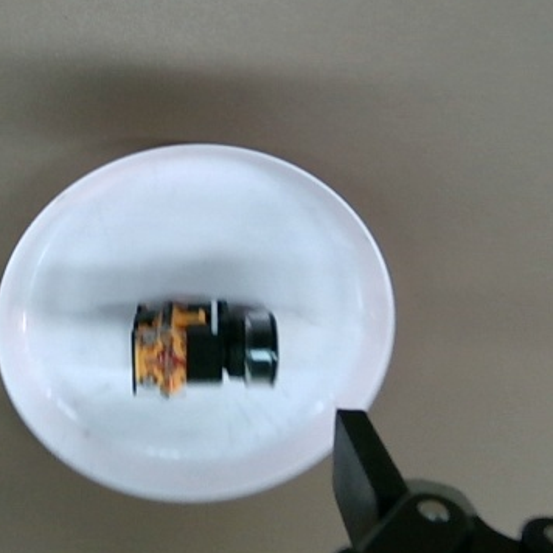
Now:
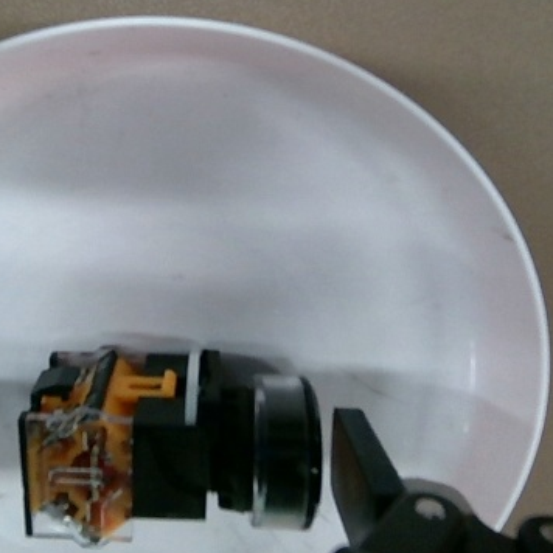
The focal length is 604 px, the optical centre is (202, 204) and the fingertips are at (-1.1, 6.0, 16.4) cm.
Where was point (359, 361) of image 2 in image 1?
[300, 304]
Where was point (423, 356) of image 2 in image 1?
[334, 300]
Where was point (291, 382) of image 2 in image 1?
[263, 316]
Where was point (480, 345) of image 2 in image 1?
[363, 293]
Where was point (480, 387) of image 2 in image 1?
[364, 315]
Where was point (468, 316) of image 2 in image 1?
[356, 279]
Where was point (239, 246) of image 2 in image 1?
[236, 246]
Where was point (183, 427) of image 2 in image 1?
[211, 336]
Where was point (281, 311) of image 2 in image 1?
[258, 278]
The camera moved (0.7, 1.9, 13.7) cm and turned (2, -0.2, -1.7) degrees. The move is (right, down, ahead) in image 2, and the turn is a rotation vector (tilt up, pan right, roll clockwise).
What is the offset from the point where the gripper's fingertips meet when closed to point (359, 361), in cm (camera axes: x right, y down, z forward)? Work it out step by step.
Same point in image 1: (300, 304)
Lens distortion: small
With the camera's turn undone = (300, 304) rotated by (-2, 0.2, 1.7) degrees = (299, 329)
Shift in x = 299 − 359 = -60 px
Pixels from centre = 299 − 202 = 97 px
Depth = (focal length × move right − pixels from centre × move ahead) ÷ shift = (604 × 0.7 − 97 × 13.7) ÷ (-60) = (422.8 − 1328.9) ÷ (-60) = -906.1 ÷ (-60) = 15.1 cm
Right of the camera = (x − centre x) × depth ÷ focal length = (359 − 202) × 15.1 ÷ 604 = 3.9 cm
Down from the camera = (y − centre y) × depth ÷ focal length = (361 − 204) × 15.1 ÷ 604 = 3.9 cm
Offset = (right, down, depth) − fingertips = (3.9, 3.9, 15.1) − (-1.1, 6.0, 16.4) = (5.0, -2.1, -1.3) cm
Would closing now pinch that exact spot? no
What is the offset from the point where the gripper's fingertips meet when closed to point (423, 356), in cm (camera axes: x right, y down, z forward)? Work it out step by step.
Same point in image 1: (334, 300)
Lens distortion: small
With the camera's turn undone = (334, 300) rotated by (-2, 0.2, 1.7) degrees = (334, 326)
Shift in x = 334 − 423 = -89 px
Pixels from centre = 334 − 202 = 132 px
Depth = (focal length × move right − pixels from centre × move ahead) ÷ shift = (604 × 0.7 − 132 × 13.7) ÷ (-89) = (422.8 − 1808.4) ÷ (-89) = -1385.6 ÷ (-89) = 15.6 cm
Right of the camera = (x − centre x) × depth ÷ focal length = (423 − 202) × 15.6 ÷ 604 = 5.7 cm
Down from the camera = (y − centre y) × depth ÷ focal length = (356 − 204) × 15.6 ÷ 604 = 3.9 cm
Offset = (right, down, depth) − fingertips = (5.7, 3.9, 15.6) − (-1.1, 6.0, 16.4) = (6.8, -2.1, -0.8) cm
Would closing now pinch that exact spot? no
